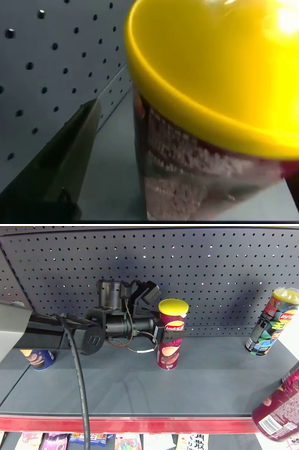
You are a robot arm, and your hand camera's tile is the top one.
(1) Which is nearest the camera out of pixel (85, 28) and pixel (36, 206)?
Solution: Pixel (36, 206)
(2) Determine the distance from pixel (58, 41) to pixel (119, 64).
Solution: 111 millimeters
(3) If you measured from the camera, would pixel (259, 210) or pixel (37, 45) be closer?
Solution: Pixel (37, 45)
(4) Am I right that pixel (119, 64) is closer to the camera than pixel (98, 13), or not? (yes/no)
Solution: No
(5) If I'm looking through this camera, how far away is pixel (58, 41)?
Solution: 171 millimeters
